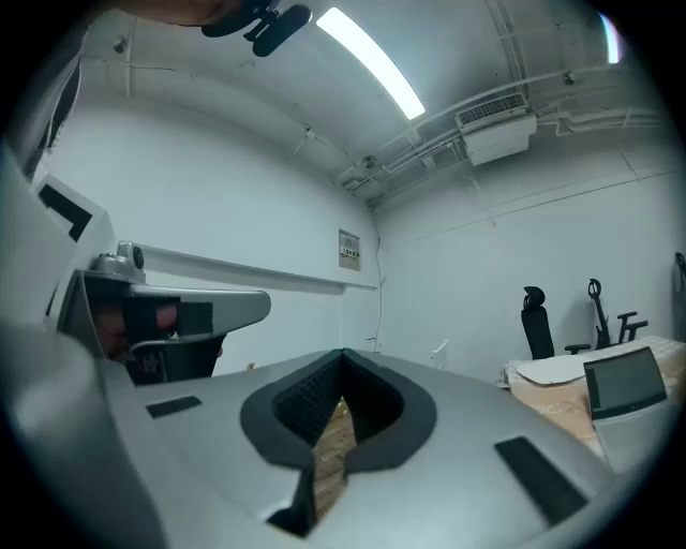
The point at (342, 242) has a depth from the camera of 7 feet.
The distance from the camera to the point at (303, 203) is 6 feet.
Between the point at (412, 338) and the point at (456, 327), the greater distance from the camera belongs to the point at (412, 338).
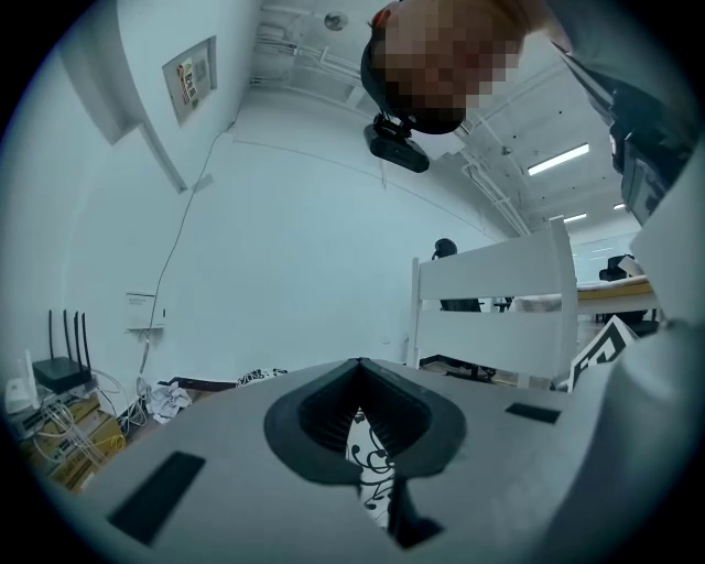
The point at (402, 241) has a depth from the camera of 6 feet.
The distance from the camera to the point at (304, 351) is 4 feet.
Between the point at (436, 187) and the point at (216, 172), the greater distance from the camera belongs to the point at (436, 187).
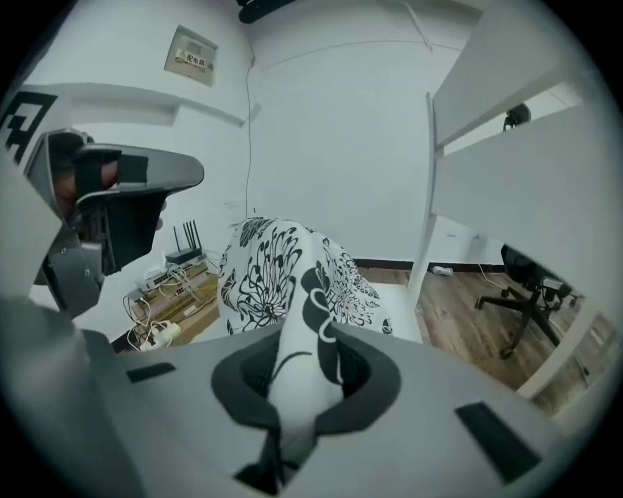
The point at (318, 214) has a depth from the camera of 4 feet.
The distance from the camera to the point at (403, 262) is 4 feet.
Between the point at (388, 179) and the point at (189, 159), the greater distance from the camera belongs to the point at (388, 179).
